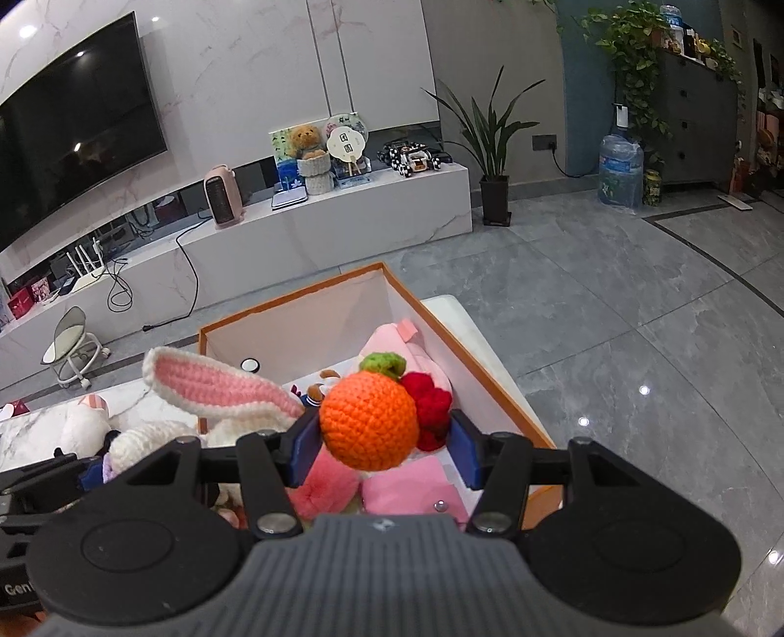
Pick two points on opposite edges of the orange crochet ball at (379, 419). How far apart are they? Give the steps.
True size: about 3.4 cm
Edges: (321, 427), (416, 414)
Size in pixels = sqrt((416 - 321)^2 + (427 - 414)^2) = 96 px
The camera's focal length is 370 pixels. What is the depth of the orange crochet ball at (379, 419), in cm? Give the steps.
Distance = focal length * true size / size in pixels = 370 * 3.4 / 96 = 13.1 cm
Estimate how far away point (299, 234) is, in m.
1.398
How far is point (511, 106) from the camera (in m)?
1.302
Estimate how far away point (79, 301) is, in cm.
124.2
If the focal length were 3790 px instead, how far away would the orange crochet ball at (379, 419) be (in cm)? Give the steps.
Distance = focal length * true size / size in pixels = 3790 * 3.4 / 96 = 134.2 cm
